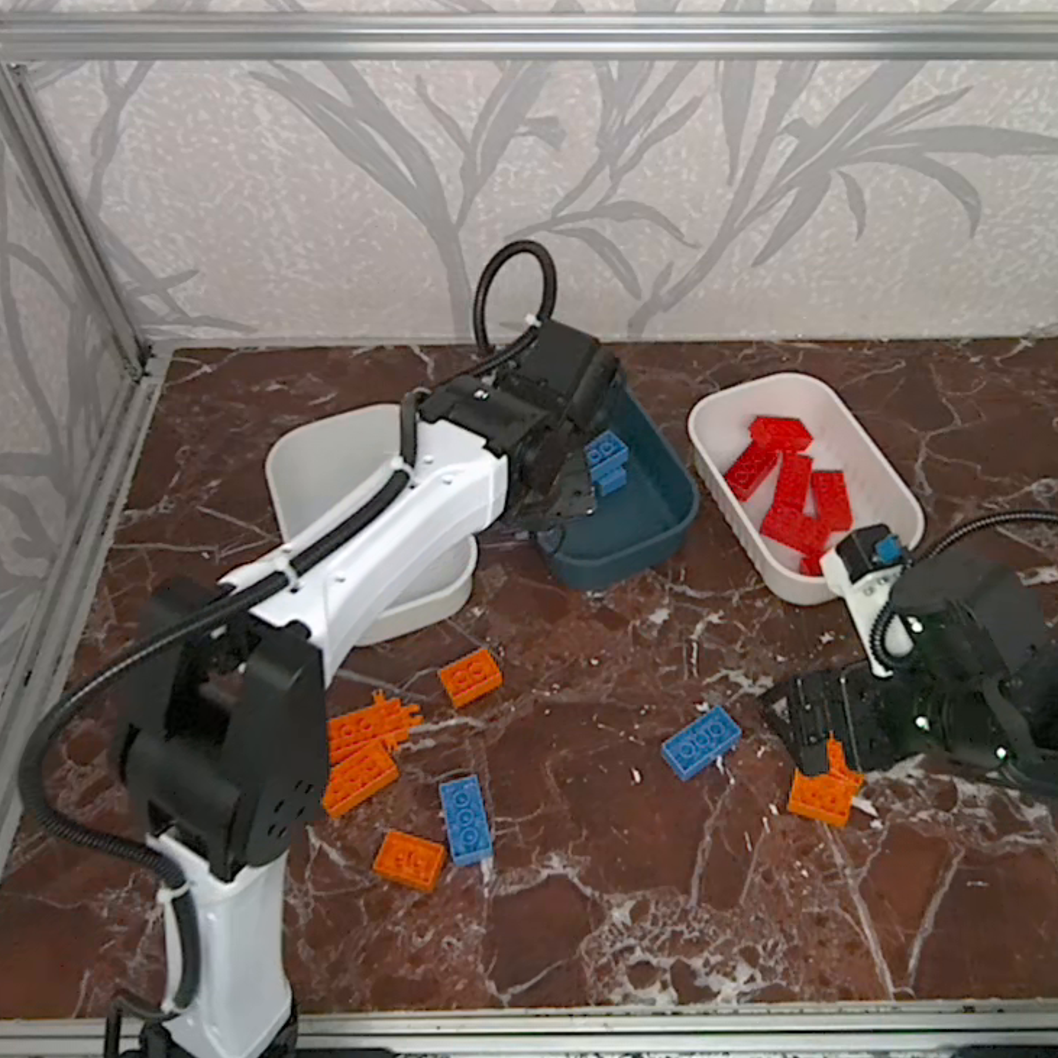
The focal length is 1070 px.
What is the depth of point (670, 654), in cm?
98.6
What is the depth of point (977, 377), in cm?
120.6
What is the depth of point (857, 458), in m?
1.079
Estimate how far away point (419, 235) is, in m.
1.158
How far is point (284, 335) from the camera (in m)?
1.269
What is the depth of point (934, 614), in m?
0.576
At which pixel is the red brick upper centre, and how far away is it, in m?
(767, 437), 1.096 m
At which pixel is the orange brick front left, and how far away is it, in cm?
(408, 858), 85.0 cm
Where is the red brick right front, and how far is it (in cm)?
(751, 468), 108.7 cm
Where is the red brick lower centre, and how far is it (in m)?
(788, 521), 1.057 m
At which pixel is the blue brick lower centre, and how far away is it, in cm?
(689, 750), 90.8 cm
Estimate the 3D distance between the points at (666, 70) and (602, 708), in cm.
59.8
